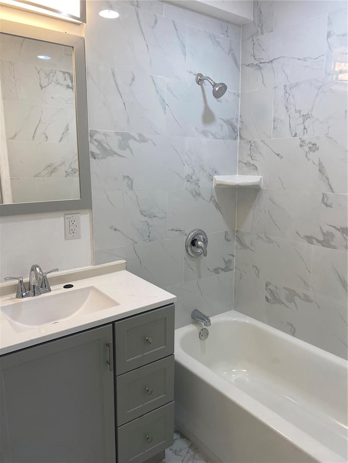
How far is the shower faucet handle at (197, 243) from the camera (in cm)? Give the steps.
Edges: (196, 229), (196, 257)
Physical size ≈ 17.7 cm
Size in the image = 257 − 229 = 28 px
Focal length ≈ 350 px
Depth = focal length × physical size ÷ size in the image = 350 × 17.7 ÷ 28 = 221.2 cm
